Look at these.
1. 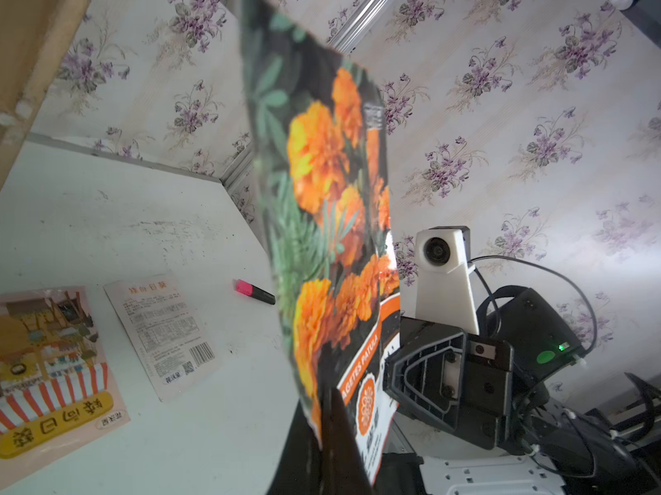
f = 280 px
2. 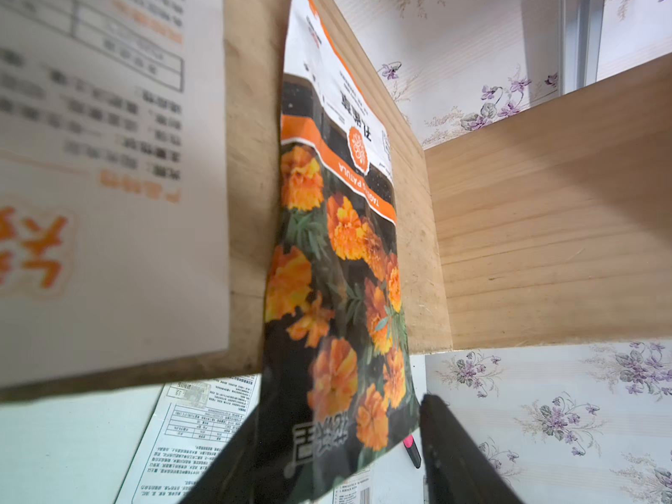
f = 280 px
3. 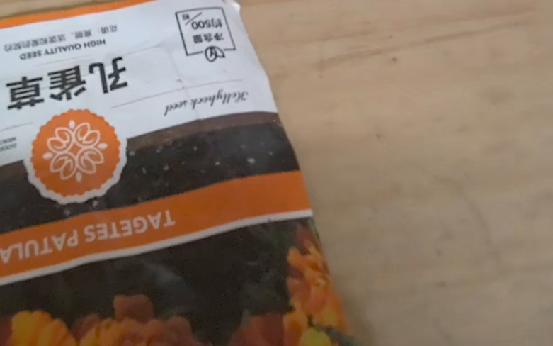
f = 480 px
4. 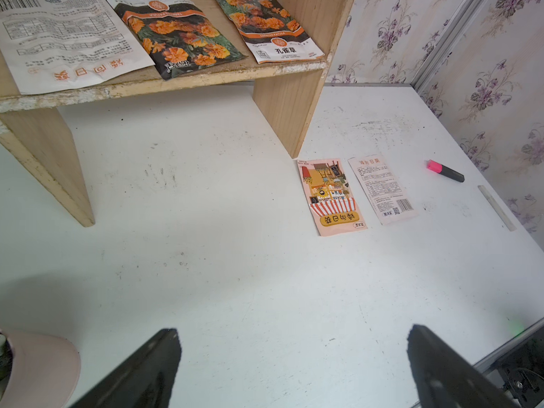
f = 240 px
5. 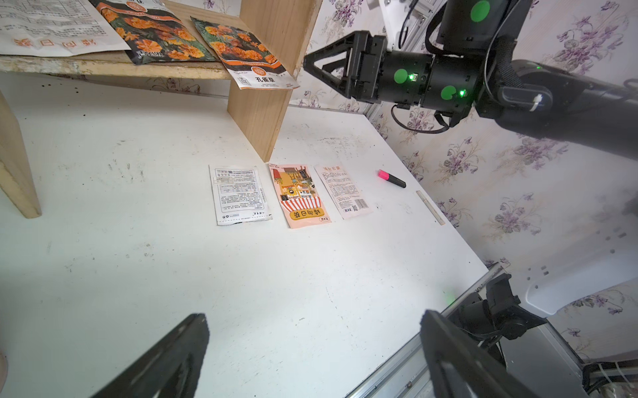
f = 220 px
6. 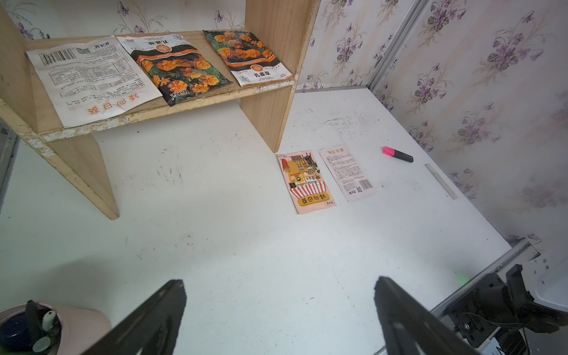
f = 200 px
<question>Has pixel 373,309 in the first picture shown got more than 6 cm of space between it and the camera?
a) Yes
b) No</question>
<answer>a)</answer>
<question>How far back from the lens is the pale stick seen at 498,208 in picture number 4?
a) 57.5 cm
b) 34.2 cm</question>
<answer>a)</answer>
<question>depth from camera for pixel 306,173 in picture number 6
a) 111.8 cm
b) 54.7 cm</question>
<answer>b)</answer>
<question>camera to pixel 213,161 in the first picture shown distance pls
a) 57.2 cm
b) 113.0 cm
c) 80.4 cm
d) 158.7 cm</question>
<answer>c)</answer>
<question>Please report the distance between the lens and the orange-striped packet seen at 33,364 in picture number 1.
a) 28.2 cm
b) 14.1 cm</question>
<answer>a)</answer>
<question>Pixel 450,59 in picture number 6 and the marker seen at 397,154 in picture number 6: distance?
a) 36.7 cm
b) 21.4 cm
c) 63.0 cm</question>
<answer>a)</answer>
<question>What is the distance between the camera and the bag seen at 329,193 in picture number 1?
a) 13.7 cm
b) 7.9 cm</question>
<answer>b)</answer>
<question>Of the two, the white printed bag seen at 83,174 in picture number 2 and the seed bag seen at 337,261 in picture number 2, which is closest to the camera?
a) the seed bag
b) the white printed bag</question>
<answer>b)</answer>
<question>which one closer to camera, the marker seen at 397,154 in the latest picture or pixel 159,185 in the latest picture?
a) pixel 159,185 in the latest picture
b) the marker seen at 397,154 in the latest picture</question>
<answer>a)</answer>
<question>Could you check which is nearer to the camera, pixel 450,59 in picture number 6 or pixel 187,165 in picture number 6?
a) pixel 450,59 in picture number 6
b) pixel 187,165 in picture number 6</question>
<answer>b)</answer>
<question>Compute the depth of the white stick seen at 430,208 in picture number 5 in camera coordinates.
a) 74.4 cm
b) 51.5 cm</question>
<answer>a)</answer>
